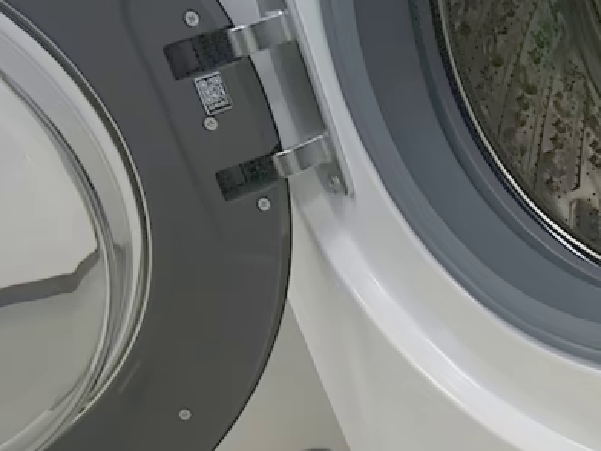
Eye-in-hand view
Input: Between pixel (82,62) and pixel (471,48), which is at greater depth? Tell me briefly.
Output: Farther: pixel (471,48)
Input: Quick check: how far is pixel (262,217) from pixel (82,62), in centimeters? Tell me briefly.
Output: Just about 12.6 centimetres.
Input: From where this photo was taken, how far away is pixel (296,3), in centimeters? Tell me briefly.
Output: Close to 45.2 centimetres.
Input: Find the depth of pixel (388,109). I need it in centimeters. Tell me briefly.
Output: Approximately 44.0 centimetres.
Input: distance camera pixel (51,447)
I need it in centimeters. Tell me briefly.
Output: Its depth is about 47.1 centimetres.
Input: For this image, determine the depth of pixel (262,217). I need it in centimeters. Tell me briefly.
Output: Its depth is about 47.9 centimetres.
Input: What's the distance between pixel (471,48) and pixel (51,447), in centimeters? Tell me briefly.
Output: My estimate is 36.0 centimetres.
